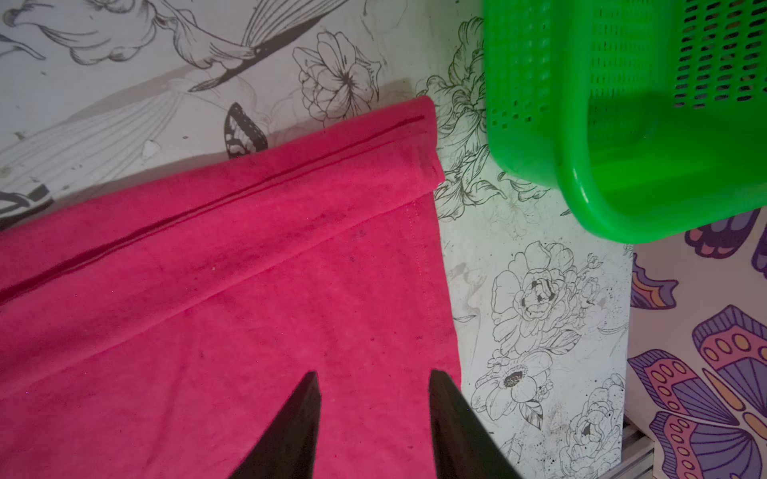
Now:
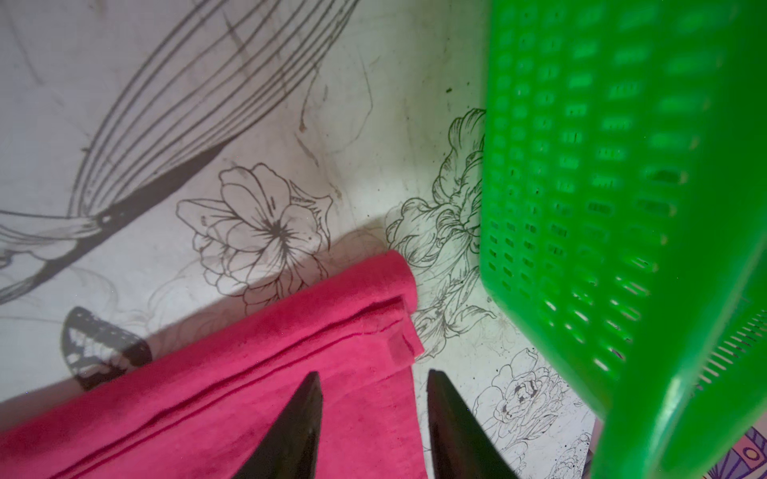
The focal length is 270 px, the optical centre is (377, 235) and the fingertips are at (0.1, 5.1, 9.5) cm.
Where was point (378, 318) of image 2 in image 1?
[409, 128]
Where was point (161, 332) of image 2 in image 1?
[275, 134]
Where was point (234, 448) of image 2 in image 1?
[312, 224]
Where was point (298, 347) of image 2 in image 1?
[356, 145]
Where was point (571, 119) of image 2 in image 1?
out of view
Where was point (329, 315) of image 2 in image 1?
[379, 127]
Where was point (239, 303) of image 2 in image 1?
[320, 125]
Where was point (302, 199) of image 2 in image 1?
[362, 61]
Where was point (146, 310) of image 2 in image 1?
[269, 115]
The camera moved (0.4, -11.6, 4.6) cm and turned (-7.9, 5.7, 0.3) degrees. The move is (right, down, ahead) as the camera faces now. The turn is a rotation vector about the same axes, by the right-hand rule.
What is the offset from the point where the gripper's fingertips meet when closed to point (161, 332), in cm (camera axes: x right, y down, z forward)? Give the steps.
Match in image 1: (275, 134)
Lens distortion: small
With the camera's turn undone = (275, 134) rotated by (7.9, -5.7, -0.3) degrees = (234, 84)
Disparity in y = 84 - 332 = -248 px
Pixels from centre = 84 - 235 = -151 px
Depth = (focal length * move down - pixels from centre * move ahead) / disparity = (270 * (-11.6) - (-151) * 4.6) / (-248) = (-3132 - (-694.6)) / (-248) = -2437.4 / (-248) = 9.8 cm
Right of the camera ~ -7.9 cm
Down from the camera ~ 3.3 cm
From the fingertips = (right, down, depth) - fingertips = (-7.9, 3.3, 9.8) - (0.1, 5.1, 9.5) = (-8.0, -1.8, 0.3) cm
If I closed now, would that point be between the fingertips? no
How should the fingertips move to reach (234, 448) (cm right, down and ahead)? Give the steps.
Match in image 1: (312, 224)
Lens distortion: small
With the camera's turn undone = (312, 224) rotated by (7.9, -5.7, -0.3) degrees = (281, 186)
Disparity in y = 186 - 448 = -262 px
Pixels from centre = 186 - 235 = -49 px
Depth = (focal length * move down - pixels from centre * move ahead) / disparity = (270 * (-11.6) - (-49) * 4.6) / (-262) = (-3132 - (-225.4)) / (-262) = -2906.6 / (-262) = 11.1 cm
Right of the camera ~ -5.9 cm
Down from the camera ~ 8.2 cm
From the fingertips = (right, down, depth) - fingertips = (-5.9, 8.2, 11.1) - (0.1, 5.1, 9.5) = (-6.0, 3.1, 1.6) cm
If I closed now, would that point be between the fingertips? no
